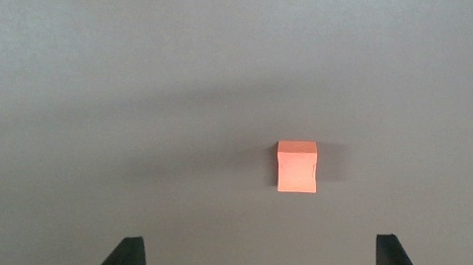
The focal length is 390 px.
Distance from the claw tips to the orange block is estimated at 0.424 m.
